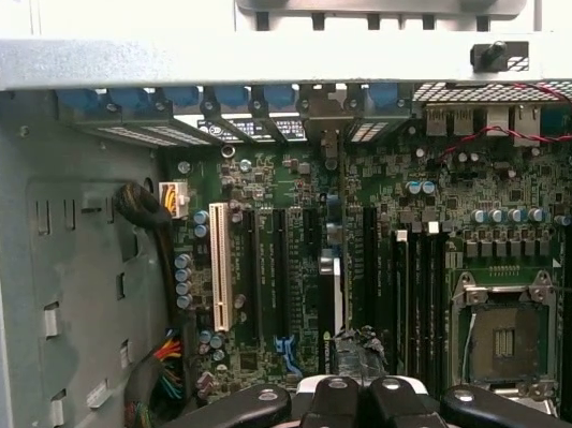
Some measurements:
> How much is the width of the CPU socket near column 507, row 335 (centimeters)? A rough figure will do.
About 8 centimeters across.
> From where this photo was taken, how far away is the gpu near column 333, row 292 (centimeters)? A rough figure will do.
About 22 centimeters from the camera.
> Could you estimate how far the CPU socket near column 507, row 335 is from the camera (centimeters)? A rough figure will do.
That's 30 centimeters.
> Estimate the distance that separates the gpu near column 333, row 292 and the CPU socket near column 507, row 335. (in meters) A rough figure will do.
~0.15 meters
